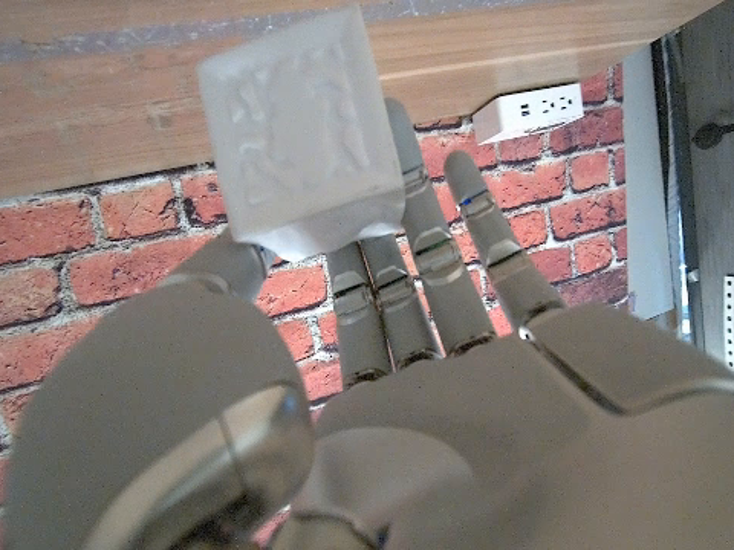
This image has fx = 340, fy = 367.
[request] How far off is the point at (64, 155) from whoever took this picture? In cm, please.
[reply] approximately 34.1 centimetres
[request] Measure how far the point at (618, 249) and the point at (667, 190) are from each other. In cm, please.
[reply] approximately 100.8 centimetres
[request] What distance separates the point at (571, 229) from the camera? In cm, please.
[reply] approximately 60.3 centimetres
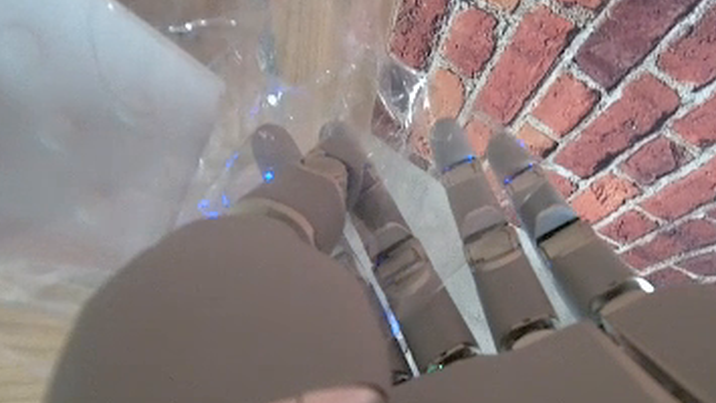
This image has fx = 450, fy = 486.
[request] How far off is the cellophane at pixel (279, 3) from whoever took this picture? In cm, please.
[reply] approximately 28.7 centimetres
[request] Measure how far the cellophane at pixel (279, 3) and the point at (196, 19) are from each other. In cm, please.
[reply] approximately 7.5 centimetres
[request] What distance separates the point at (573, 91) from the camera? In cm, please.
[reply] approximately 53.3 centimetres
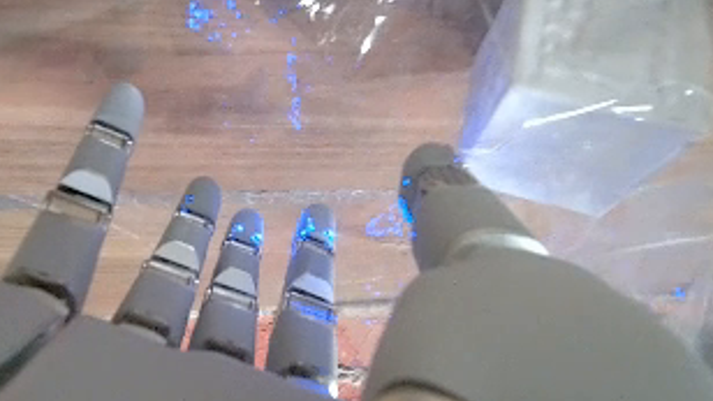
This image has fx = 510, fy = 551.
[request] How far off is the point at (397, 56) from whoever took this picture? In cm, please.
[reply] approximately 20.7 centimetres
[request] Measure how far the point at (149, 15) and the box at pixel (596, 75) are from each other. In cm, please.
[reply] approximately 13.4 centimetres
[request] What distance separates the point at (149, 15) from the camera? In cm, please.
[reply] approximately 16.2 centimetres
